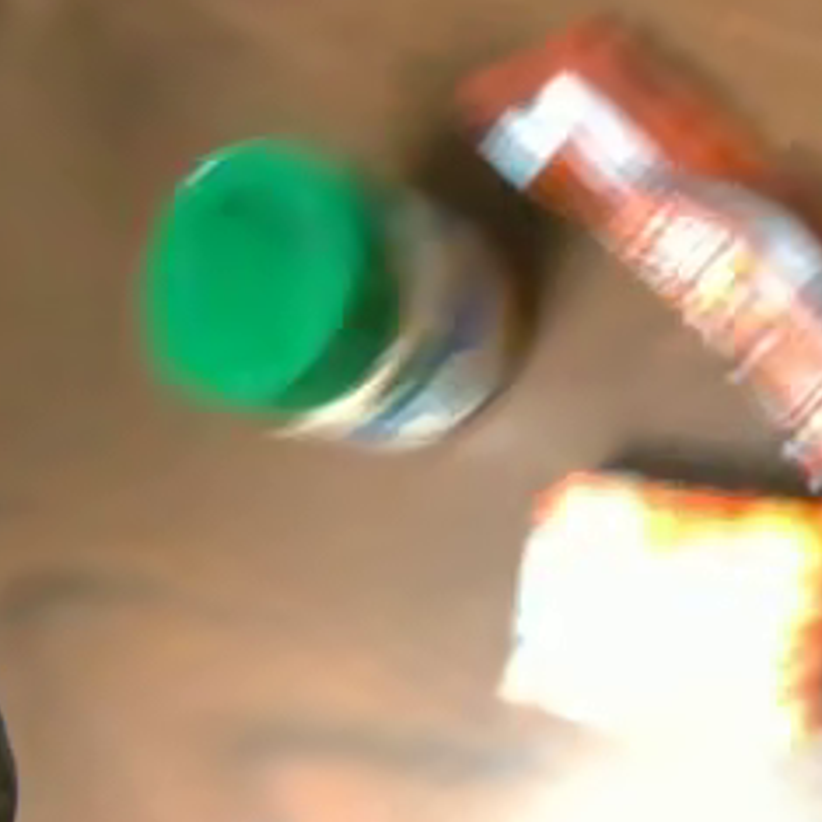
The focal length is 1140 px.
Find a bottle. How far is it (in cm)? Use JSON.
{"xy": [323, 295], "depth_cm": 26.2}
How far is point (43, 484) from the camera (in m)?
0.400
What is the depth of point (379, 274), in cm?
27.3
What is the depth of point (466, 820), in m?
0.310
